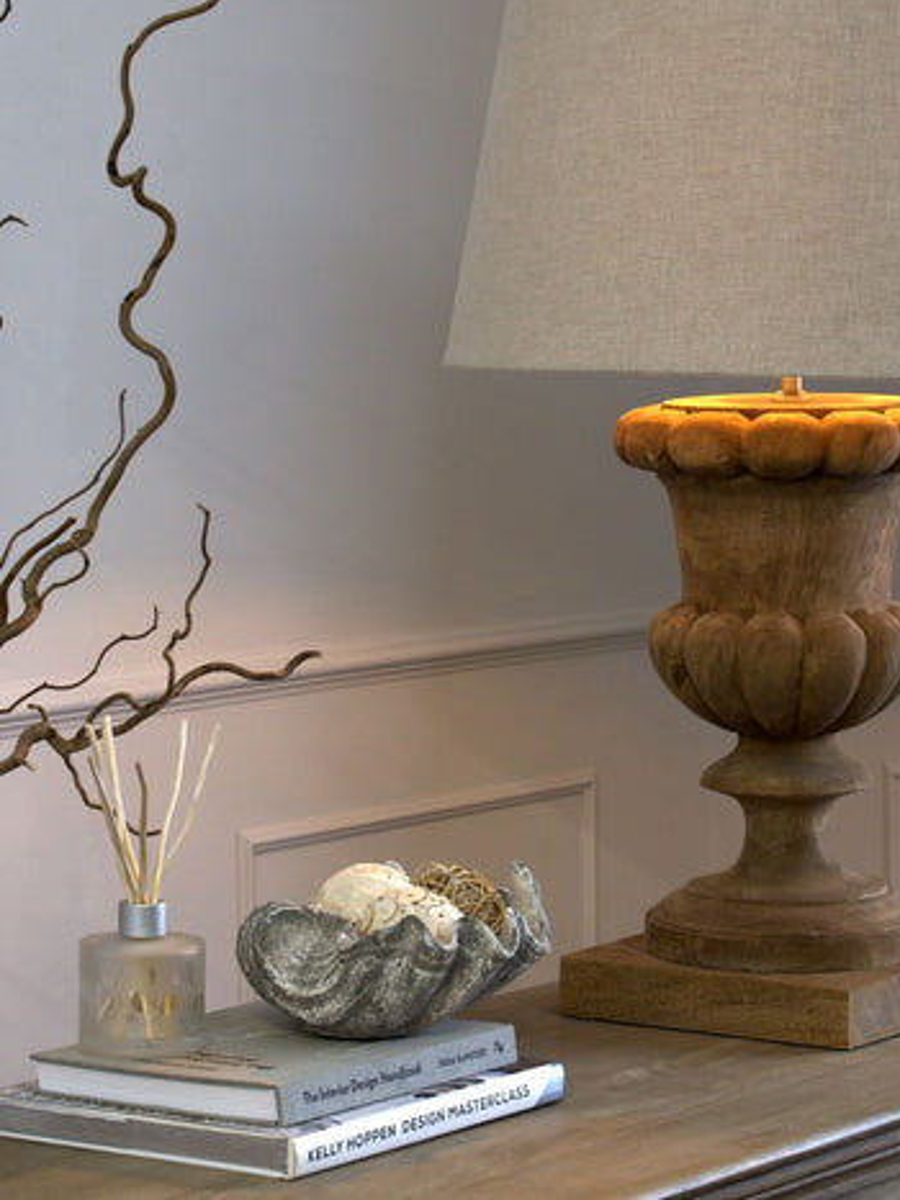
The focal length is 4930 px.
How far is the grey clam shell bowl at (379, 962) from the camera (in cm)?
317.2
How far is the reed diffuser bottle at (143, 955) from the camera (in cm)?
316.8
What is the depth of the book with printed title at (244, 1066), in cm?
312.7
